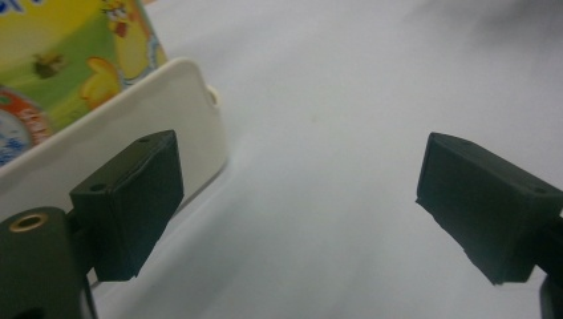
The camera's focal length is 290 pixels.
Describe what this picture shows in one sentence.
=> Two dark gripper fingers are held apart over a plain whitish surface, with a white container holding a colourful yellow and green package at the upper left.
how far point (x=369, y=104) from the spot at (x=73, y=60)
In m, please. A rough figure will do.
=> Estimated: 0.19 metres.
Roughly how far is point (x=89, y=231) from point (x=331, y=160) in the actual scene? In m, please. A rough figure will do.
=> 0.15 metres
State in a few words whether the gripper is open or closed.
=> The gripper is open.
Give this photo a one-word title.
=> Gripper
